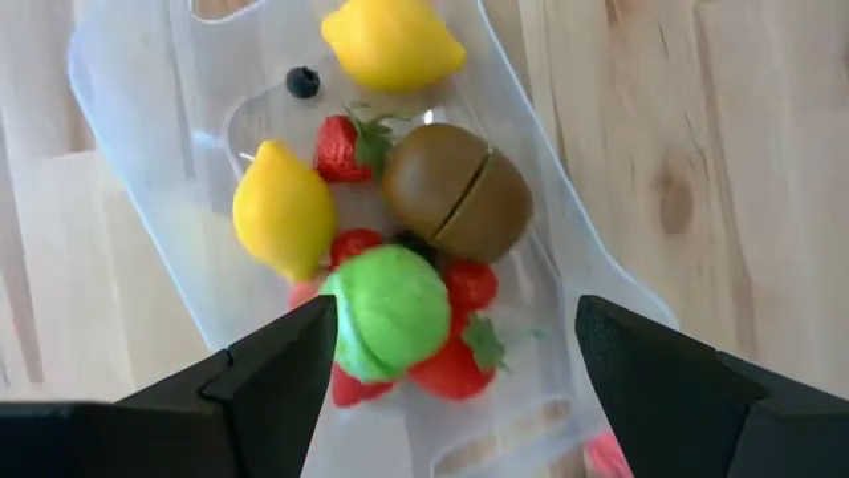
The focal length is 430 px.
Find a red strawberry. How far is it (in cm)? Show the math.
Position in the image: (354, 240)
Edges: (331, 254), (374, 231)
Size in pixels = √((374 - 331)² + (254 - 231)²) = 49 px
Physical size ≈ 2.2 cm
Depth = focal length × physical size / size in pixels = 430 × 2.2 / 49 = 19.3 cm
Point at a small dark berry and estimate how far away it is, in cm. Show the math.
Position in the image: (301, 79)
Edges: (286, 86), (319, 78)
Size in pixels = √((319 - 286)² + (86 - 78)²) = 34 px
Physical size ≈ 1.6 cm
Depth = focal length × physical size / size in pixels = 430 × 1.6 / 34 = 20.2 cm
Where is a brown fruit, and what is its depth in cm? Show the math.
Position in the image: (455, 187)
Edges: (394, 148), (519, 235)
Size in pixels = √((519 - 394)² + (235 - 148)²) = 152 px
Physical size ≈ 6.3 cm
Depth = focal length × physical size / size in pixels = 430 × 6.3 / 152 = 17.8 cm
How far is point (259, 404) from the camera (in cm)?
6.5
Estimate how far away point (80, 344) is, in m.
0.211
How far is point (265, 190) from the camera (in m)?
0.175
